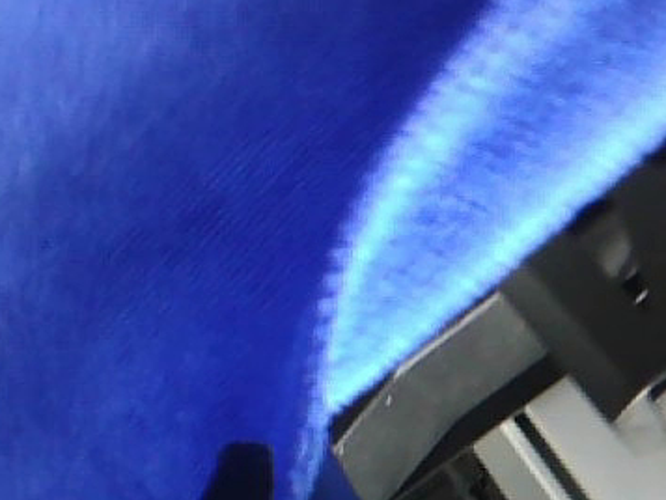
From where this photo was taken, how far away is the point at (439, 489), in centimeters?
Its depth is about 36 centimeters.
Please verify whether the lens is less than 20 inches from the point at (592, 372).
Yes
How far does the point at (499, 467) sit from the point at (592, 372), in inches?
Around 8 inches.
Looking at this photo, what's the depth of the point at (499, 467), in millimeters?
Around 430 millimeters.
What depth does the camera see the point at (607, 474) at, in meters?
Roughly 0.35 meters from the viewpoint.
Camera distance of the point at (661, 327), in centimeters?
It's roughly 23 centimeters from the lens.
